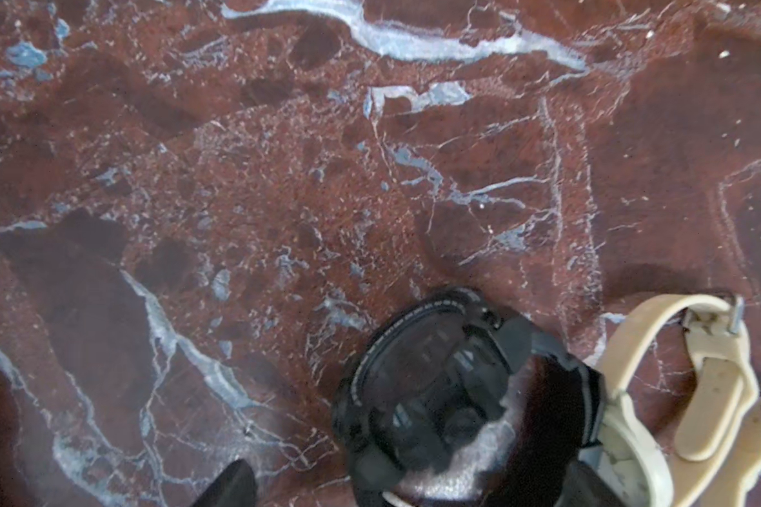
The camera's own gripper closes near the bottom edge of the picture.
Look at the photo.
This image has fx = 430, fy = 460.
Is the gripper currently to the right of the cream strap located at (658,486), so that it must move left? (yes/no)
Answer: no
